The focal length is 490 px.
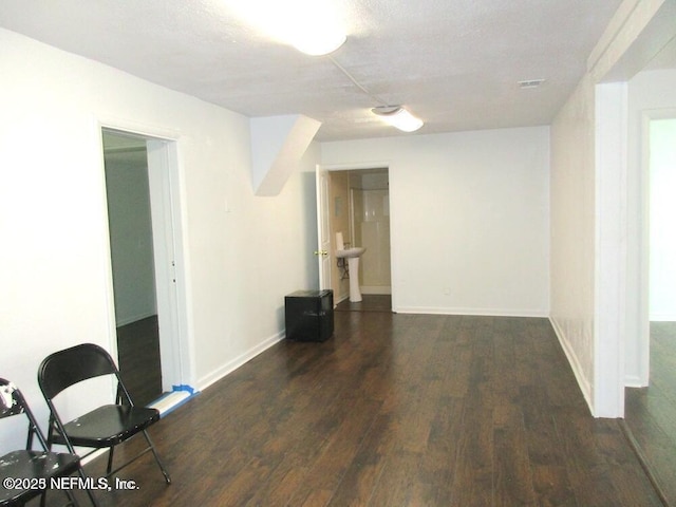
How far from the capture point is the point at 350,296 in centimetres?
802

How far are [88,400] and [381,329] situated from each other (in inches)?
143

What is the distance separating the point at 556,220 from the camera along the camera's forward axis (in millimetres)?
5676

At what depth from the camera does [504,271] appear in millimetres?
6477

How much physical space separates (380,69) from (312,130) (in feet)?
6.63

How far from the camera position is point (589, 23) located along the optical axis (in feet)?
8.75

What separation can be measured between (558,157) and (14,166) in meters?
5.05

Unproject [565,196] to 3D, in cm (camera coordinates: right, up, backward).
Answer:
(223, 55, -482)

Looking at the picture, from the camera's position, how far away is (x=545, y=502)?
241 cm

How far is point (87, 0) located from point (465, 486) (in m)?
2.97

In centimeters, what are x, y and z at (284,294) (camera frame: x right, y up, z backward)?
(-64, -49, -589)

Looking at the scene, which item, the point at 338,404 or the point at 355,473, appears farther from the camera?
the point at 338,404

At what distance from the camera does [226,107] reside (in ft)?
14.9

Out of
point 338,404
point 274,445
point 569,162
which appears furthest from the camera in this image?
point 569,162

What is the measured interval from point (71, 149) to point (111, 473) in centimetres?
183

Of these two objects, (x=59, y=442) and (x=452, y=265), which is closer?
(x=59, y=442)

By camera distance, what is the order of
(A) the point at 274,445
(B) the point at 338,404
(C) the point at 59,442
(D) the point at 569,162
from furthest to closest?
(D) the point at 569,162 > (B) the point at 338,404 > (A) the point at 274,445 > (C) the point at 59,442

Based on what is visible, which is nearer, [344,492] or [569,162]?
[344,492]

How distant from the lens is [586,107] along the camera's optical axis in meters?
3.54

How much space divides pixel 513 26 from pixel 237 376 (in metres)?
3.49

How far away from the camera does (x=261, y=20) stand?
2453 mm

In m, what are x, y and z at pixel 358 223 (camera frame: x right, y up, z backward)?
(0.36, 0.53, -8.66)

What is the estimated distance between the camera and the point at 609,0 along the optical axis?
2.36 metres
